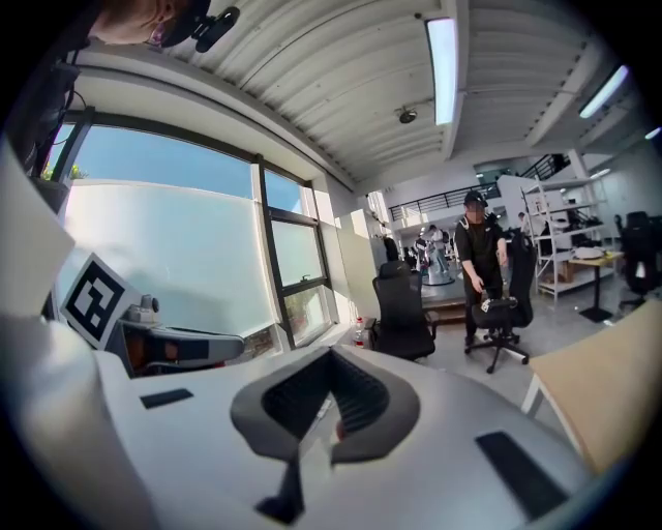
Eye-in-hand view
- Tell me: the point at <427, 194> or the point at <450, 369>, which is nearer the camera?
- the point at <450, 369>
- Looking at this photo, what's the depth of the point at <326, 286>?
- around 2.11 m
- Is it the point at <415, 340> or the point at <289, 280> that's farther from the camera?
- the point at <289, 280>
